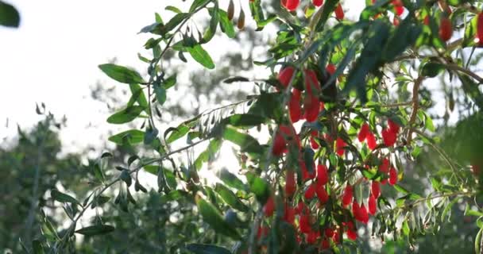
How wide is the green leaf @ column 121, row 74, so I know how far to open the claw, in meters? No need to be exact. -> 0.01m
So how long's the elongated red fruit @ column 295, row 105, in meters? No need to be exact. -> 0.02m
The green leaf @ column 121, row 74 — real length, in meters? No need to be exact. -> 0.03m
So how far away from us is the thin twig @ column 414, row 107 in this picture, in meters? No need to be exact. -> 0.73m
Distance from camera: which is greater, the elongated red fruit @ column 295, row 105 or the branch @ column 118, row 178? -> The branch
